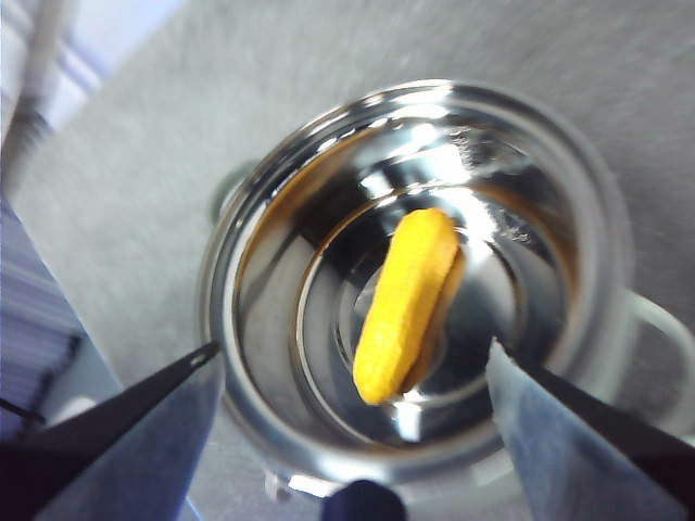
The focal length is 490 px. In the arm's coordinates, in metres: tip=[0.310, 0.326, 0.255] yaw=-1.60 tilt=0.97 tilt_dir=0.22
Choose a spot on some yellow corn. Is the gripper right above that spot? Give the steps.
Yellow corn: pixel (407, 305)
Going straight down, the gripper lands at: (434, 436)
Gap right in the image ≈ -0.018 m
Gap up in the image ≈ 0.086 m
Image right, in the arm's axes = (cos(yaw), sin(yaw)) = (cos(-1.60), sin(-1.60)) = (-0.029, -1.000)
Image up, in the arm's axes = (-sin(yaw), cos(yaw)) = (1.000, -0.029)
Move = gap right · image right + gap up · image up = -0.018 · (-0.029, -1.000) + 0.086 · (1.000, -0.029) = (0.087, 0.016) m
Goal = tip + move = (0.310, 0.326) + (0.087, 0.016) = (0.397, 0.342) m
Length of the move = √(0.087² + 0.016²) = 0.088 m
Lined up (within 0.02 m)? 0.088 ≥ 0.02, so no
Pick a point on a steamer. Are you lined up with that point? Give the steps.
Steamer: pixel (251, 217)
Going straight down, the gripper lands at: (434, 436)
Gap right in the image ≈ -0.111 m
Gap up in the image ≈ 0.147 m
Image right, in the arm's axes = (cos(yaw), sin(yaw)) = (cos(-1.60), sin(-1.60)) = (-0.029, -1.000)
Image up, in the arm's axes = (-sin(yaw), cos(yaw)) = (1.000, -0.029)
Move = gap right · image right + gap up · image up = -0.111 · (-0.029, -1.000) + 0.147 · (1.000, -0.029) = (0.150, 0.107) m
Goal = tip + move = (0.310, 0.326) + (0.150, 0.107) = (0.460, 0.433) m
Length of the move = √(0.150² + 0.107²) = 0.184 m
Lined up (within 0.02 m)? 0.184 ≥ 0.02, so no
